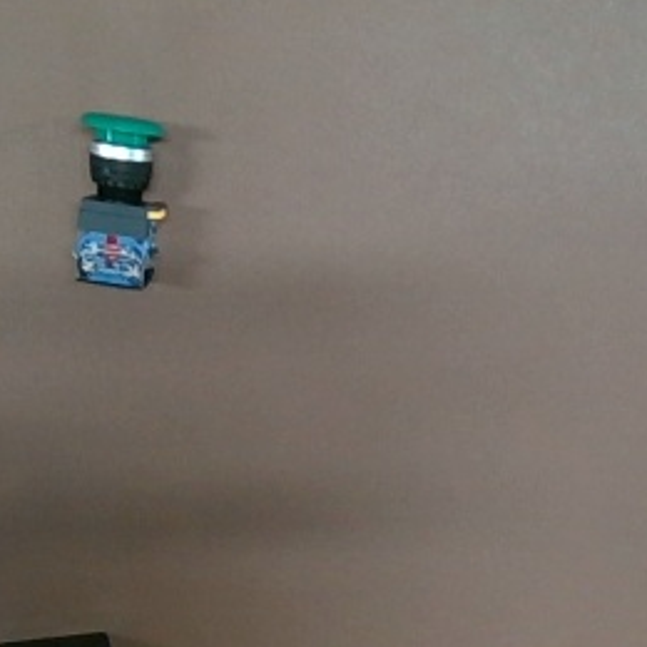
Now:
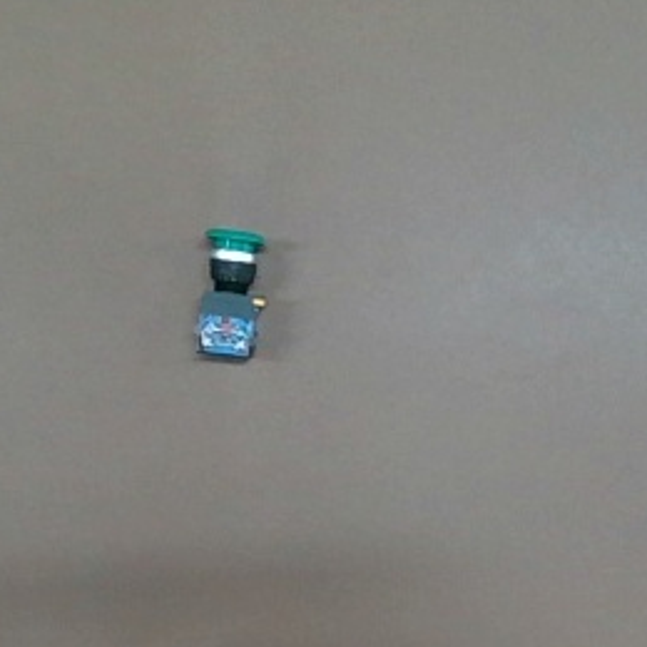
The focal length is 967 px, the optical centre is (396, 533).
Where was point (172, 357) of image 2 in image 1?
[44, 281]
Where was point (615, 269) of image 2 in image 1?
[619, 184]
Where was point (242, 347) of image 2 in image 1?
[135, 274]
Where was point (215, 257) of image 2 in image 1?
[95, 153]
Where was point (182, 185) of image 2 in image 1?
[50, 42]
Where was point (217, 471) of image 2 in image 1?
[112, 421]
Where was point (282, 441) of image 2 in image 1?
[191, 387]
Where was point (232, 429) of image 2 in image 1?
[128, 370]
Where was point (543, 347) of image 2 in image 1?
[521, 281]
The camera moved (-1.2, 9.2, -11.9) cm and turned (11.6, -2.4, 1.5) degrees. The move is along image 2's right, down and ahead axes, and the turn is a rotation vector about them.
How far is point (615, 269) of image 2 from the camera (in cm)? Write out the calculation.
Match in image 1: (619, 184)
Lens distortion: small
Corrected for the turn = (619, 184) rotated by (-11.6, 2.4, -1.5) degrees = (643, 385)
Shift in y = 385 - 269 = 116 px
Pixels from centre = 385 - 533 = -148 px
Depth = (focal length × move down - pixels from centre × move ahead) / shift = (967 × 9.2 - (-148) × (-11.9)) / 116 = (8896.4 - 1761.2) / 116 = 7135.2 / 116 = 61.5 cm
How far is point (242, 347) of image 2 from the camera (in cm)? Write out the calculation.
Match in image 1: (135, 274)
Lens distortion: small
Corrected for the turn = (135, 274) rotated by (-11.6, 2.4, -1.5) degrees = (182, 483)
Shift in y = 483 - 347 = 136 px
Pixels from centre = 483 - 533 = -50 px
Depth = (focal length × move down - pixels from centre × move ahead) / shift = (967 × 9.2 - (-50) × (-11.9)) / 136 = (8896.4 - 595) / 136 = 8301.4 / 136 = 61.0 cm
